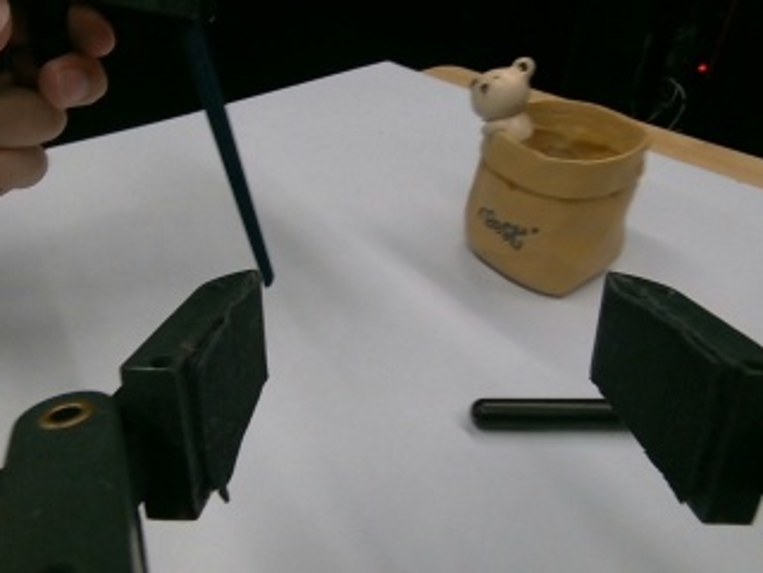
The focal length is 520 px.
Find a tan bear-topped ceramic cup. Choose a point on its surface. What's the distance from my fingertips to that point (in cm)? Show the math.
Where the fingertips would meet: at (426, 316), depth ≈ 11.2 cm
Tan bear-topped ceramic cup: at (556, 180), depth ≈ 23.0 cm
Forward = object depth − fingertip depth = 23.0 − 11.2 = 11.8 cm
Right of the fingertips ≈ 6.8 cm
Down from the fingertips ≈ -5.4 cm
Total distance = √(forward² + right² + down²) = √(11.8² + 6.8² + (-5.4)²) = 14.7 cm
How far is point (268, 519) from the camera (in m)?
0.18
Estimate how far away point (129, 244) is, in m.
0.32
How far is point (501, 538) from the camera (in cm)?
17.4
